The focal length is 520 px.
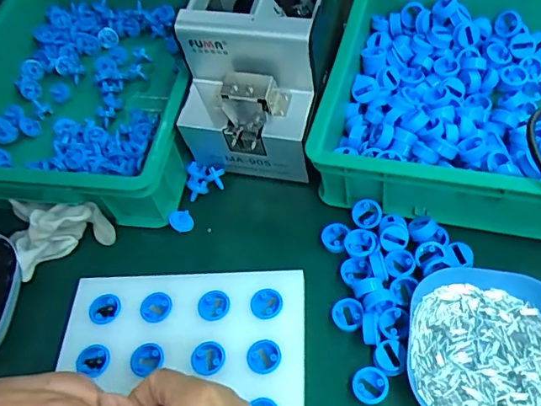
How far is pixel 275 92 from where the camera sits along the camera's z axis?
0.483m

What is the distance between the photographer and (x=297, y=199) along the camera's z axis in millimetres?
530

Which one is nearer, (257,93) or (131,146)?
(257,93)

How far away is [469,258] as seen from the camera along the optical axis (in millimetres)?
448

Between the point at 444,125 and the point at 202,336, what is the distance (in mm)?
287

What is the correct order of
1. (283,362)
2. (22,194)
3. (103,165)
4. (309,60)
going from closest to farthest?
(283,362), (309,60), (22,194), (103,165)

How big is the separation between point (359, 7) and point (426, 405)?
1.342ft

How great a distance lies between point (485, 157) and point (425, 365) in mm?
185

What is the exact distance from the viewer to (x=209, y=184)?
540 mm

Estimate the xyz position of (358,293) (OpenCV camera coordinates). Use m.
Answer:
(0.075, 0.077, 0.434)

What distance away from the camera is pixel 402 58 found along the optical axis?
1.813 ft

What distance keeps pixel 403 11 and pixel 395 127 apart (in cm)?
16.8

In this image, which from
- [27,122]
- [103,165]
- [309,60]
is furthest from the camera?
[27,122]

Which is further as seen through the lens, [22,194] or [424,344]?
[22,194]

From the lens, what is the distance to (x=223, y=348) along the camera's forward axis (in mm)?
422

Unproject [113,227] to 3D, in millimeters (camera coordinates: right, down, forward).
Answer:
(-156, 25, 524)

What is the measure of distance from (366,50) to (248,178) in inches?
7.38

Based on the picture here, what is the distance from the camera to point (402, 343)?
1.341 feet

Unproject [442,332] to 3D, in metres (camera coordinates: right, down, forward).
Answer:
(0.142, 0.106, 0.417)

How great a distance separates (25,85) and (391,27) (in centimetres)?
46.0

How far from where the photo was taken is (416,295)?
0.426 m

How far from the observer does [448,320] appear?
0.422m

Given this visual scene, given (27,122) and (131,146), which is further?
(27,122)
